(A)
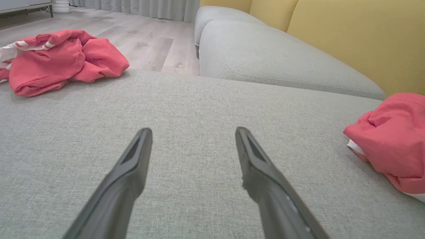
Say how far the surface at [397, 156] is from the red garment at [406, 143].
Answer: Best guess: 15 millimetres.
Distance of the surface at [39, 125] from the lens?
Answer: I'd say 223 millimetres.
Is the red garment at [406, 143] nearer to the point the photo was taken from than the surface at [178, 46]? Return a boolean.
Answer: True
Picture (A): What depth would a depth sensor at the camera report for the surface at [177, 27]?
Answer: It's about 2892 millimetres away.
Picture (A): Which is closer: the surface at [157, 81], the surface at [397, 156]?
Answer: It's the surface at [397, 156].
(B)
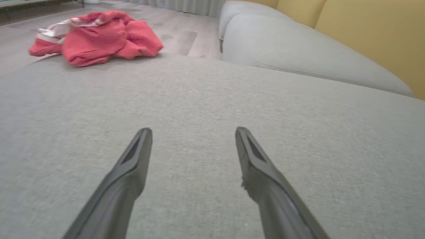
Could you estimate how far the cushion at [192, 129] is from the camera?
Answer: I'd say 232 millimetres.
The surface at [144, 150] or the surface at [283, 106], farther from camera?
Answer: It would be the surface at [283, 106].
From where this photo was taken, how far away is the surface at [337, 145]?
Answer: Looks like 254 millimetres.
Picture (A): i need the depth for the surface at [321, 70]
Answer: Roughly 712 millimetres from the viewpoint.
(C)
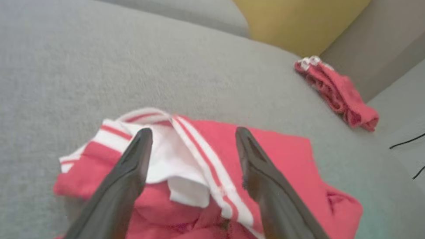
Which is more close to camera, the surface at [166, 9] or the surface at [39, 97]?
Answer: I'd say the surface at [39, 97].
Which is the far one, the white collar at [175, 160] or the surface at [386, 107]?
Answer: The surface at [386, 107].
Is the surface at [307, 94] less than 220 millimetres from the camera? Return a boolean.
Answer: False
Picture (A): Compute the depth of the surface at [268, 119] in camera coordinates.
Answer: The depth is 307 millimetres.
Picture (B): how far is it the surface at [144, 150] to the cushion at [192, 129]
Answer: Roughly 145 millimetres in a straight line.
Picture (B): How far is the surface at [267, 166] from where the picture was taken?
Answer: Roughly 82 millimetres from the viewpoint.
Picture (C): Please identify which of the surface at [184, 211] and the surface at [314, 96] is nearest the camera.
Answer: The surface at [184, 211], by the look of it.
